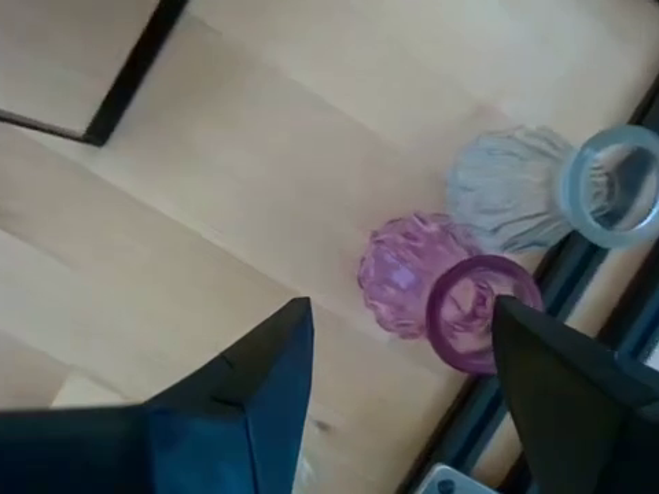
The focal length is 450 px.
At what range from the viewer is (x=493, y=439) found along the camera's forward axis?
24.3cm

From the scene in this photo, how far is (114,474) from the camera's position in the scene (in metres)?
0.04

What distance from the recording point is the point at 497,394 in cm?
23.8

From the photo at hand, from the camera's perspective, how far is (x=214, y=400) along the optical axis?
0.06 m

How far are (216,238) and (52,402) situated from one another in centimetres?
12.1

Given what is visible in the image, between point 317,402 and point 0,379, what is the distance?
16.3 cm

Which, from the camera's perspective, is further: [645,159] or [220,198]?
[220,198]

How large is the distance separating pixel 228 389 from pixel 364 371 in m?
0.19

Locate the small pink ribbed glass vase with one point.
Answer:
(418, 280)

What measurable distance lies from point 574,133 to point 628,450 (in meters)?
0.22

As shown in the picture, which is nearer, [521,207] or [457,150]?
[521,207]

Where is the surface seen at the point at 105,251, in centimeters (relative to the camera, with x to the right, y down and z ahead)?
(-11.4, 0.2, 23.3)

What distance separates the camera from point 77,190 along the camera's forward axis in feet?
0.75

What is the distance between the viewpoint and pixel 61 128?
0.23m

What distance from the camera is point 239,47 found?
22.7 centimetres

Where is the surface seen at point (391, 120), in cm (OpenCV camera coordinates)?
(3.3, -6.7, 23.4)

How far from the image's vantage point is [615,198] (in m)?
0.14
